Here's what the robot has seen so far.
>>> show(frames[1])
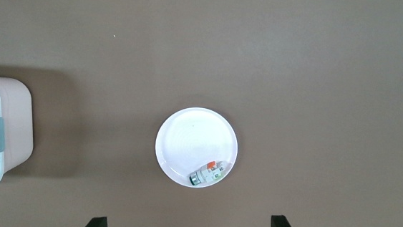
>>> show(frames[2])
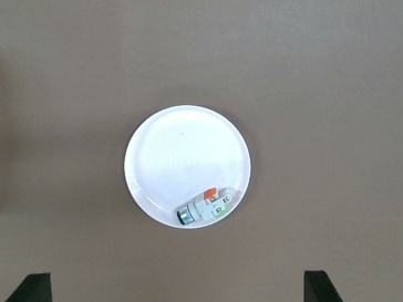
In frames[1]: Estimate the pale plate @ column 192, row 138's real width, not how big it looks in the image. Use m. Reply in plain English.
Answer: Approximately 0.185 metres.
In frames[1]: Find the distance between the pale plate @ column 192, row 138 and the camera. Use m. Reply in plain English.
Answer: The camera is 0.629 metres from the pale plate @ column 192, row 138.
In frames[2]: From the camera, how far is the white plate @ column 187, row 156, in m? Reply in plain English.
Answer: 0.635 metres.
